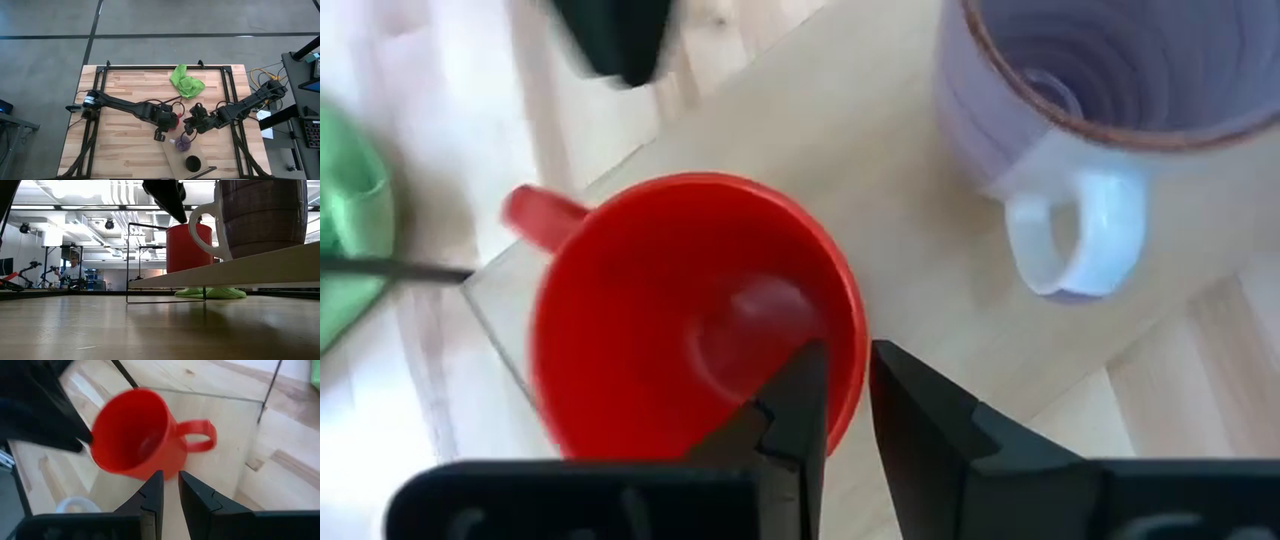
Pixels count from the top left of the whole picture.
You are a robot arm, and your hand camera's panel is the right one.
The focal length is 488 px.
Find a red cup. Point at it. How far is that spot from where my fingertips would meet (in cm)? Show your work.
Where the fingertips would meet: pixel (849, 359), depth ≈ 11.0 cm
Red cup: pixel (665, 324), depth ≈ 16.8 cm
Ahead = object depth − fingertip depth = 16.8 − 11.0 = 5.8 cm
Right of the fingertips ≈ -5.8 cm
Down from the fingertips ≈ -0.2 cm
Total distance = √(ahead² + right² + down²) = √(5.8² + (-5.8)² + (-0.2)²) = 8.2 cm
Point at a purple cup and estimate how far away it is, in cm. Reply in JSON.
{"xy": [1070, 90], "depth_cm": 19.7}
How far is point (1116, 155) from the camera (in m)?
0.109
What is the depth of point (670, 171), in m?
0.222
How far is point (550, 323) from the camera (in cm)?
12.6
